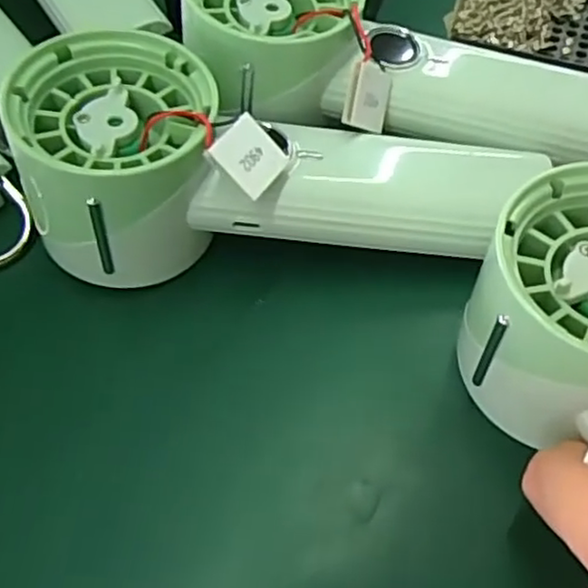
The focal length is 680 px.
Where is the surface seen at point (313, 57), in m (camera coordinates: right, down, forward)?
(0.006, -0.079, 0.226)

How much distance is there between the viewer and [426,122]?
24.3 centimetres

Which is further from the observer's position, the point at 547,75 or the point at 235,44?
the point at 547,75

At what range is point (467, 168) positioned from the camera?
0.234m

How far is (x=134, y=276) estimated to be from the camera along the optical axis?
233 mm

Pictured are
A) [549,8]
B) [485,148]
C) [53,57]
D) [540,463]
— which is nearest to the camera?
[540,463]

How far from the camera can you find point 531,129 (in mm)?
240

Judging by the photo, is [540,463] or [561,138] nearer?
[540,463]

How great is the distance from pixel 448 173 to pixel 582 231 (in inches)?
2.19

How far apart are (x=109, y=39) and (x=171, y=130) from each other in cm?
3.9

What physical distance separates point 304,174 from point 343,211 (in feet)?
0.058

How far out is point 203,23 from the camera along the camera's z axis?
0.722 feet

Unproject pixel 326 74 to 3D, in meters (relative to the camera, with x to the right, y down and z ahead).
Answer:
(0.011, -0.077, 0.237)

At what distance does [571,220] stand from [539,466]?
0.073 metres

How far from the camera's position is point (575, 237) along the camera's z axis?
0.625 ft

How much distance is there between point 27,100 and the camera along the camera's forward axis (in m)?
0.207

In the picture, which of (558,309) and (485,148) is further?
(485,148)

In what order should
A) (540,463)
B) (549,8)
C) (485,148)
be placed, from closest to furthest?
(540,463)
(485,148)
(549,8)

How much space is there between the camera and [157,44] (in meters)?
0.222

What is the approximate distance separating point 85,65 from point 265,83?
0.195 feet

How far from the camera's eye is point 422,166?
0.231 metres

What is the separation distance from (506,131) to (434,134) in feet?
0.084

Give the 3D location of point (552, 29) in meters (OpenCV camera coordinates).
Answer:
(0.110, -0.113, 0.286)
